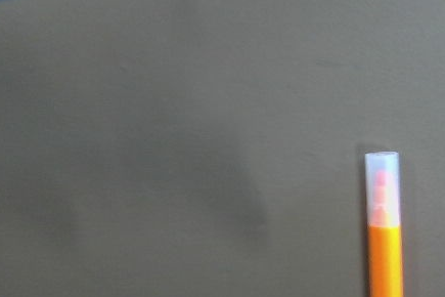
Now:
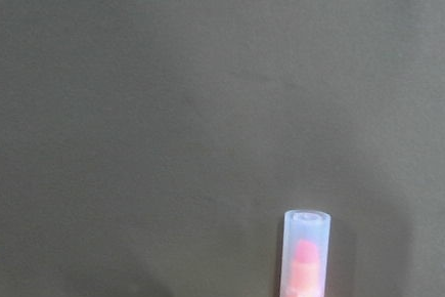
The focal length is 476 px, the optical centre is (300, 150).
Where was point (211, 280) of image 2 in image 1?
[319, 211]
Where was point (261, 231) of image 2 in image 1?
[349, 171]
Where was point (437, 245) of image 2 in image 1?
out of view
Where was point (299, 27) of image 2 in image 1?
[358, 27]
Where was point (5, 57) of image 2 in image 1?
[158, 75]
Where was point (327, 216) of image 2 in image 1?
[395, 152]
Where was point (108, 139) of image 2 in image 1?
[237, 122]
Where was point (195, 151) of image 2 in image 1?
[298, 121]
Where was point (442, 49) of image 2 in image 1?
out of view
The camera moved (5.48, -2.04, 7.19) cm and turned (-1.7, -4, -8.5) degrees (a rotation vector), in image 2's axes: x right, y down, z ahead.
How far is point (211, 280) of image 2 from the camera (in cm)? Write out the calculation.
In image 1: (319, 211)
Lens distortion: small
Corrected for the turn = (319, 211) rotated by (1.7, 4, 8.5) degrees = (344, 202)
Parallax in x = 344 - 211 = 133 px
Pixels from centre = 344 - 300 = 44 px
Depth = (focal length × move right - pixels from centre × move ahead) / parallax = (476 × 5.48 - 44 × 7.19) / 133 = (2608.48 - 316.36) / 133 = 2292.12 / 133 = 17.2 cm
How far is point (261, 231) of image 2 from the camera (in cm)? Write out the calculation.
In image 1: (349, 171)
Lens distortion: small
Corrected for the turn = (349, 171) rotated by (1.7, 4, 8.5) degrees = (380, 167)
Parallax in x = 380 - 261 = 119 px
Pixels from centre = 380 - 300 = 80 px
Depth = (focal length × move right - pixels from centre × move ahead) / parallax = (476 × 5.48 - 80 × 7.19) / 119 = (2608.48 - 575.2) / 119 = 2033.28 / 119 = 17.1 cm
